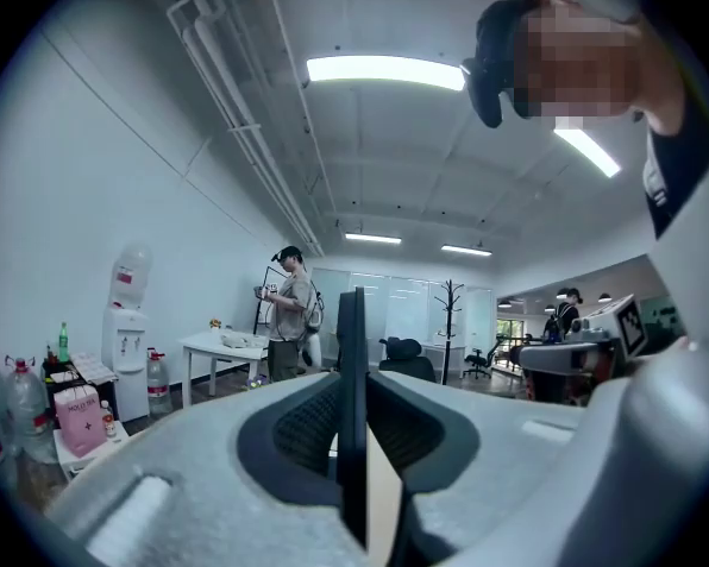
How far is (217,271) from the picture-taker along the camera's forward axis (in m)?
1.924

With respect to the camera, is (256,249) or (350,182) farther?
(350,182)

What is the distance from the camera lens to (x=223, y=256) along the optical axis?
2.003 m

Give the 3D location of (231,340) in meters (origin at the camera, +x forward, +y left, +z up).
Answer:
(1.146, 0.912, -0.421)

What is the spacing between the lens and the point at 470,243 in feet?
15.226

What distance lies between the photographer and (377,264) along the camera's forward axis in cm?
489.5

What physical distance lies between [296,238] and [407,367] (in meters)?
4.046

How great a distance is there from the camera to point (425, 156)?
2551mm

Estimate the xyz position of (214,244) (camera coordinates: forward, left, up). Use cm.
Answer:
(183.0, 168.3, 48.0)

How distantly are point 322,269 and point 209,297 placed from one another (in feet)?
10.612

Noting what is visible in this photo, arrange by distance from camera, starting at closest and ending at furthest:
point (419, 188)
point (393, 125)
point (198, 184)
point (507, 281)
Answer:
point (198, 184)
point (393, 125)
point (419, 188)
point (507, 281)

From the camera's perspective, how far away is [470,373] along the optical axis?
148.87 inches

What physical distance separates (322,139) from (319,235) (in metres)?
2.888

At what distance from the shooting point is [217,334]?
1360 mm

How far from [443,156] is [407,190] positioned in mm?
1059

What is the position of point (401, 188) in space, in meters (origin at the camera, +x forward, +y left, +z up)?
(3.369, -0.955, 1.944)

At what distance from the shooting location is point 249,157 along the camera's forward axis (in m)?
1.679

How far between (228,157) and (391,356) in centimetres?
282.0

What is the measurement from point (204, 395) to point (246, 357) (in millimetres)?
1219

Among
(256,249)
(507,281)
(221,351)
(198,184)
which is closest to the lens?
(221,351)

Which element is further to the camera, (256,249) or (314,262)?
(314,262)

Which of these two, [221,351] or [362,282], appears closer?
[221,351]

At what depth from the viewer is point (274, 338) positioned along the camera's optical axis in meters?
1.536
